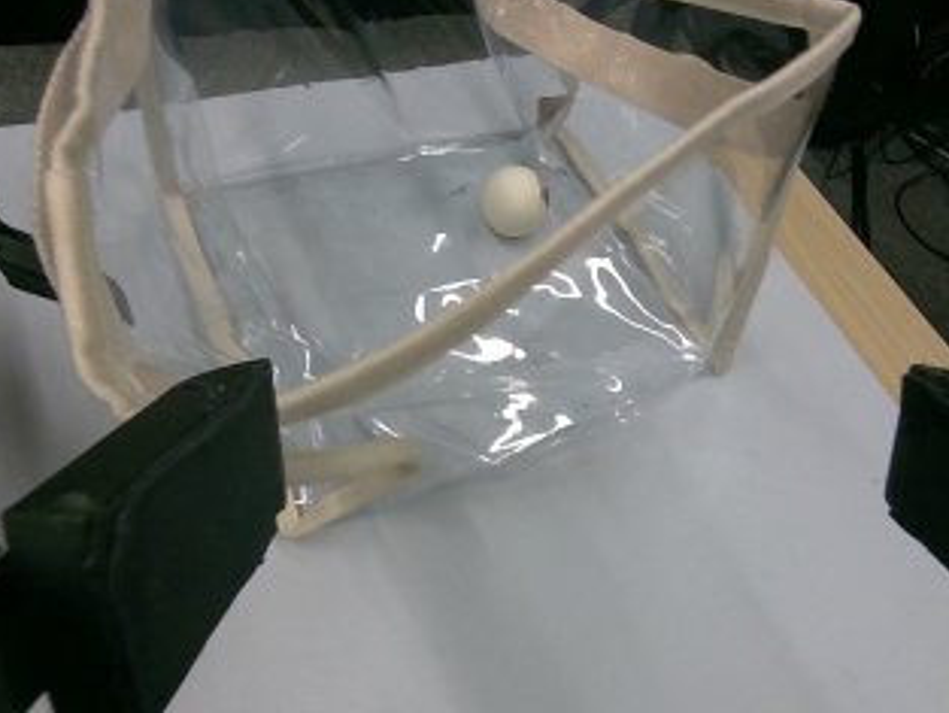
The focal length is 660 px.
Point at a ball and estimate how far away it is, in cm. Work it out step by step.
Pixel: (513, 201)
Endpoints: (513, 168), (513, 238)
Size in the image = 238 - 168 = 70 px
Real size: about 4.0 cm
Distance = focal length * real size / size in the image = 660 * 4.0 / 70 = 37.7 cm
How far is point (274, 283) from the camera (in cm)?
34.1
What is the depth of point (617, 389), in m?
0.353
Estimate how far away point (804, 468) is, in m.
0.354
